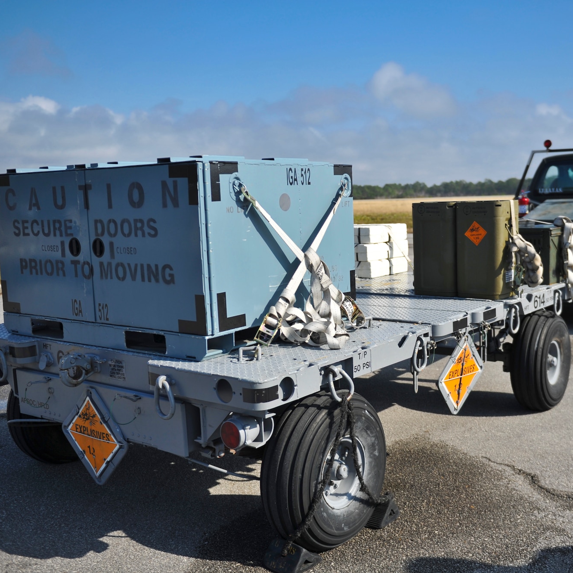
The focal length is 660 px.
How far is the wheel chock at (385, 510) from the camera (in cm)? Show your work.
Edges: (392, 492), (373, 529)
Actual span ~ 23.3 cm
Span in the image = sqrt((392 - 373)**2 + (529 - 492)**2) = 42 px
Distance from the camera = focal length * actual span / span in the image = 660 * 23.3 / 42 = 366.1 cm
